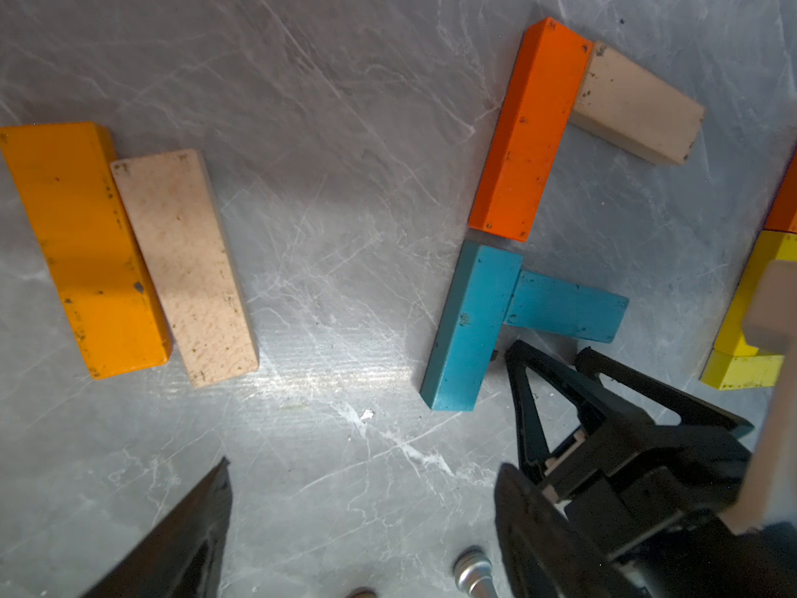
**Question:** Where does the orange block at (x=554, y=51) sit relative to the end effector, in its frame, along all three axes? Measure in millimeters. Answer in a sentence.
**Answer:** The displacement from the fingertips to the orange block at (x=554, y=51) in the end-effector frame is 85 mm right, 111 mm up and 118 mm forward.

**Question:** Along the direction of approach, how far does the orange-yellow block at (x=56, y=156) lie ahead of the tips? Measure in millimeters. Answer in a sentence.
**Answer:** The forward distance from the fingertips along the approach axis to the orange-yellow block at (x=56, y=156) is 57 mm.

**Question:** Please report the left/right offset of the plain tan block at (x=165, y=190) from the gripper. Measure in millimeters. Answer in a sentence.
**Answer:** The lateral move that lines the hand up with the plain tan block at (x=165, y=190) is 74 mm left.

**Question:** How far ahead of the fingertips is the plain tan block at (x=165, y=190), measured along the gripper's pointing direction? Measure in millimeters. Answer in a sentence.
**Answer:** Projected onto the approach axis, the distance from the fingertips to the plain tan block at (x=165, y=190) comes to 64 mm.

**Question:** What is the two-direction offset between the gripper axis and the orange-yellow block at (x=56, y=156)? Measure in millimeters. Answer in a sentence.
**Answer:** To center the orange-yellow block at (x=56, y=156) on the tool axis, the gripper moves 104 mm left and 76 mm up.

